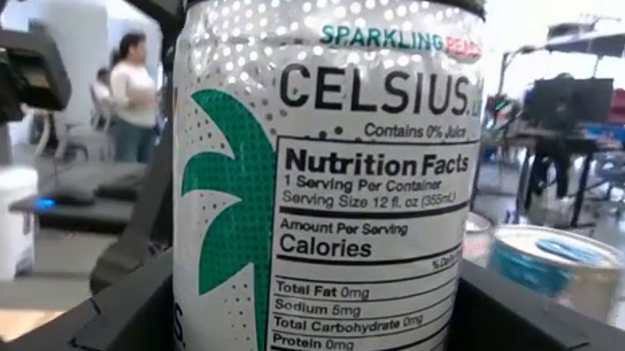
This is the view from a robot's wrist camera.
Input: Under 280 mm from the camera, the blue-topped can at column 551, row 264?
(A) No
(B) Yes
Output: (B) Yes
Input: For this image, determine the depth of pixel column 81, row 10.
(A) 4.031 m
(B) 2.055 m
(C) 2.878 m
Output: (A) 4.031 m
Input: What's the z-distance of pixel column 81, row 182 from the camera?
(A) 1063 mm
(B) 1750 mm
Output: (A) 1063 mm
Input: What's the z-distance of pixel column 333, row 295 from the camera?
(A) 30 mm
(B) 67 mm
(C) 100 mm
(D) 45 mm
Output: (B) 67 mm
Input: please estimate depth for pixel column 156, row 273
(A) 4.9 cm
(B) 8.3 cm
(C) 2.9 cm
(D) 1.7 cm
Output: (B) 8.3 cm
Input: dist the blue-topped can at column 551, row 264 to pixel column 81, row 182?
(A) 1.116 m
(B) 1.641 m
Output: (A) 1.116 m
